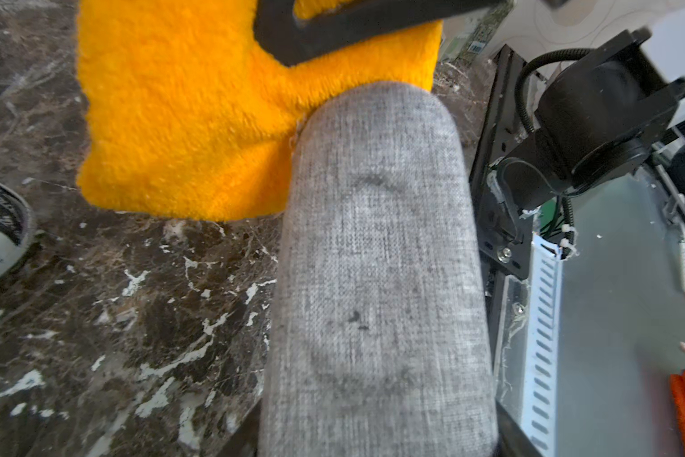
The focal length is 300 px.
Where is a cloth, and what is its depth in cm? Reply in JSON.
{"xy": [380, 430], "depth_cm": 6.8}
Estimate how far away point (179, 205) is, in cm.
10.5
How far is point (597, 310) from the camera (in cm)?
33.5
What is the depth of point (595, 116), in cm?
20.8
